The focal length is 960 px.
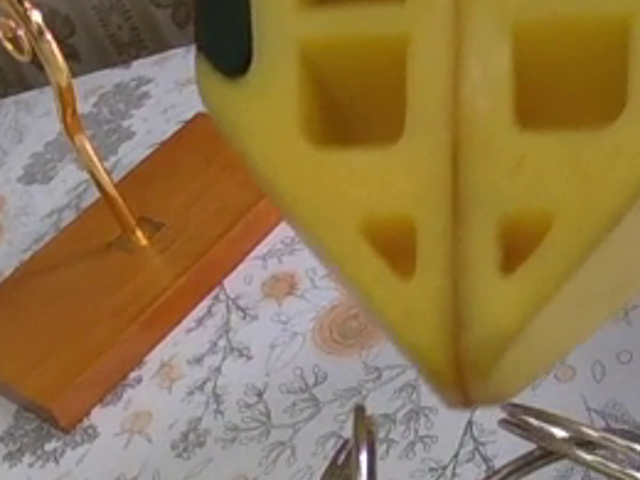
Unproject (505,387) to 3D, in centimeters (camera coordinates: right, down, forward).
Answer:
(1.7, 1.4, 8.9)

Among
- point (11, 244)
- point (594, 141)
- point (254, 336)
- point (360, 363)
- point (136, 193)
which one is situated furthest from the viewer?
point (11, 244)

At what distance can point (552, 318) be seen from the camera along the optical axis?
0.284 feet

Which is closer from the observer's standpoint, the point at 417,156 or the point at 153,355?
the point at 417,156

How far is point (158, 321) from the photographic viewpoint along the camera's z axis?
46.4 centimetres

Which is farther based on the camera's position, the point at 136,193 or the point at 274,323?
the point at 136,193

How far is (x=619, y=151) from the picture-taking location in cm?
8.3

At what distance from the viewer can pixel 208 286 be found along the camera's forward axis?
1.577 ft

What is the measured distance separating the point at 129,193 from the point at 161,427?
7.04 inches

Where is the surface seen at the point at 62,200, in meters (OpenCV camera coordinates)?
(-0.165, -0.025, 0.621)

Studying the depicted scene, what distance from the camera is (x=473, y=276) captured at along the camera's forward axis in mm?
86

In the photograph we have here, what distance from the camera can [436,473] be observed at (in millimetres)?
343

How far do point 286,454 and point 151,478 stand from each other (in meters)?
0.060

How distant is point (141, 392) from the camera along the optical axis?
0.441m

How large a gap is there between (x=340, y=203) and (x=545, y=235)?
0.061ft

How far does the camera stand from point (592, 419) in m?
0.335

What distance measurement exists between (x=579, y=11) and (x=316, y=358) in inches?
13.39
